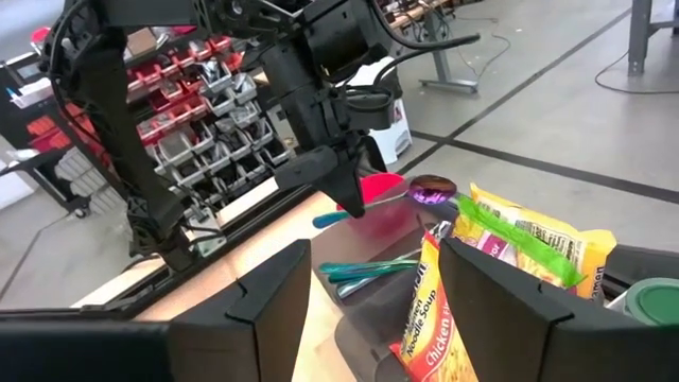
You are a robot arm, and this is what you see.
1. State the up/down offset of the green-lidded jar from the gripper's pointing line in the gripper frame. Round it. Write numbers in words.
Three inches down.
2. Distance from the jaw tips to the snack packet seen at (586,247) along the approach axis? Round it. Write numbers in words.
Five inches.
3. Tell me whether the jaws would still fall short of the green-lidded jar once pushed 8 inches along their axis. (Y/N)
N.
